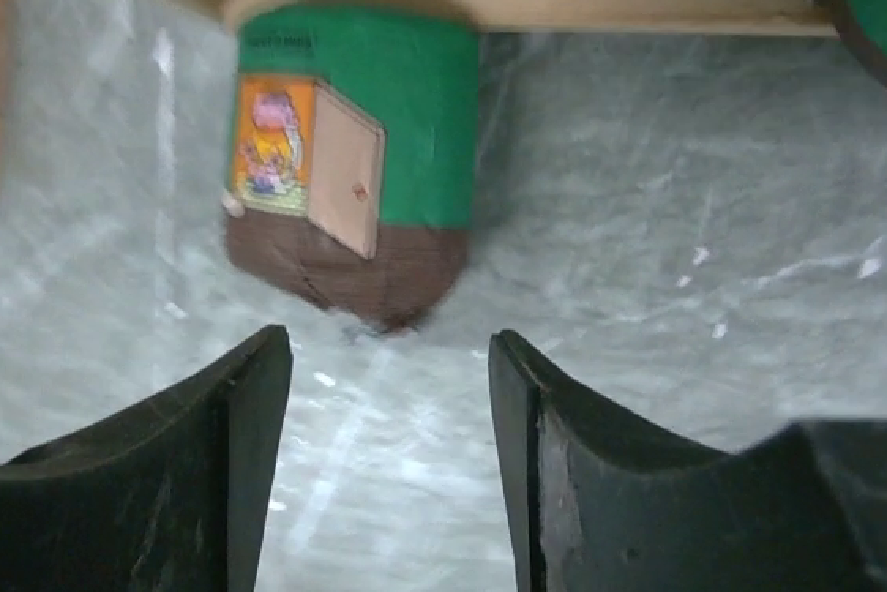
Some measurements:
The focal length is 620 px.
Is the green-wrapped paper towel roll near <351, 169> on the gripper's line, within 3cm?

no

